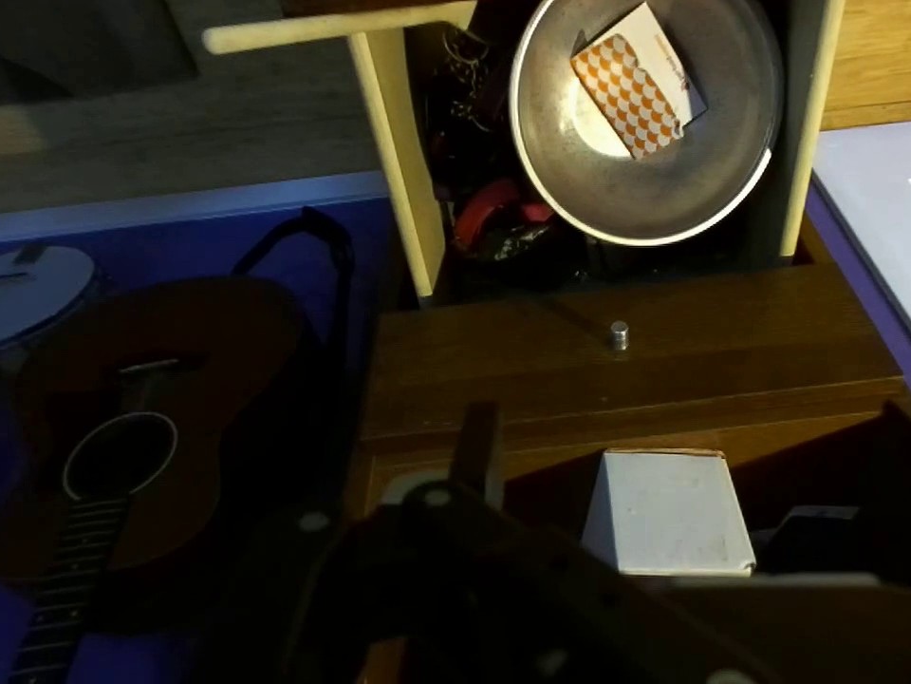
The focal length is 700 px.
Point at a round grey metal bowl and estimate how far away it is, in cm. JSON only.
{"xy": [724, 142], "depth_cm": 53.0}
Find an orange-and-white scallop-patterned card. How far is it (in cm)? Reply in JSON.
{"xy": [625, 100], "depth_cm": 53.0}
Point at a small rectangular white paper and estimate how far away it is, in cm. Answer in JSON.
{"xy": [665, 57], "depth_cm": 52.5}
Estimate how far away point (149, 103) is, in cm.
136.9
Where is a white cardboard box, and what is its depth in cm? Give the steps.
Location: (678, 513)
Edges: (587, 513), (741, 513)
Size in the image = 741 - 587 = 154 px
Actual size ≈ 9.8 cm
Depth = focal length × actual size / size in the image = 700 × 9.8 / 154 = 44.5 cm
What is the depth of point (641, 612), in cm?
8.2
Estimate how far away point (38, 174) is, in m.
1.461
